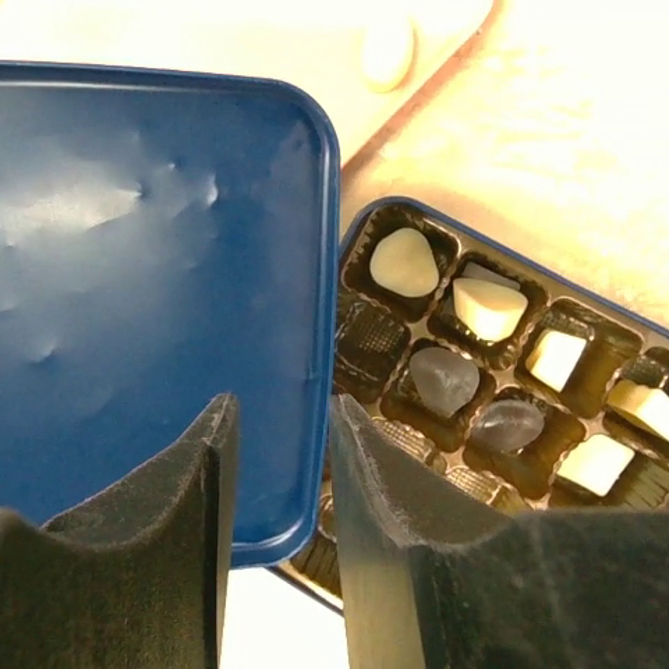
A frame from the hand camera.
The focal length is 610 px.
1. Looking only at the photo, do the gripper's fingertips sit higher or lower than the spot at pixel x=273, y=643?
higher
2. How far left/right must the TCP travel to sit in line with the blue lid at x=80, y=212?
0.064 metres to the left
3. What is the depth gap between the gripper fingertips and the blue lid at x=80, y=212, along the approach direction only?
~0.068 metres
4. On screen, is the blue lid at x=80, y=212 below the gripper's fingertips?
no
